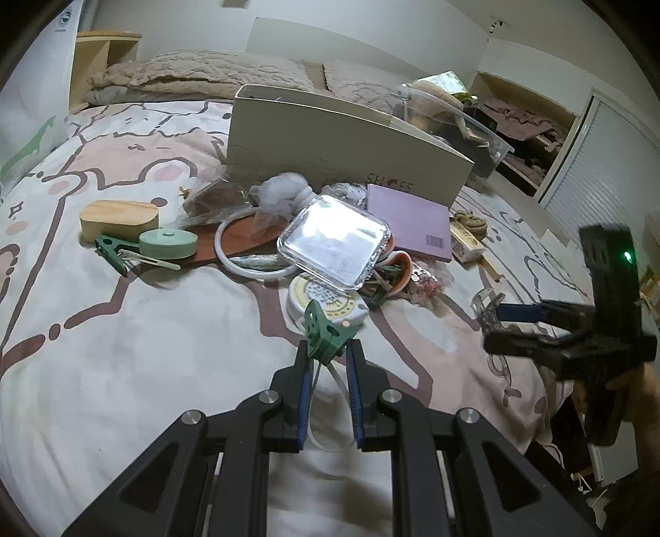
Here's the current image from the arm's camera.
Q: If you measured straight from the wooden box located at 120,219 to the green round tin located at 167,244 with a ruler, what would you get in inches?
A: 2.6 inches
Q: How far from the camera would you say the cream shoe box located at 342,145 is in inches?
A: 9.0 inches
Q: In this picture, how far from the camera is the green round tin located at 167,244 in inches?
A: 6.0 inches
Q: Q: distance between the purple booklet located at 413,219 and the green clothes peg located at 322,336 in inches?
A: 7.2 inches
Q: Work out how much farther the purple booklet located at 413,219 lies from the camera than the wooden box located at 120,219 does. [inches]
A: 3.3 inches
Q: Which of these two is further from the camera: the green clothes peg located at 322,336, the spot at 500,149?
A: The spot at 500,149
Q: Could you estimate how far the spot at 295,440 is from the camera in inches?
A: 2.6 inches
Q: Need depth of the spot at 127,225 from the camera. [inches]
A: 6.1 inches
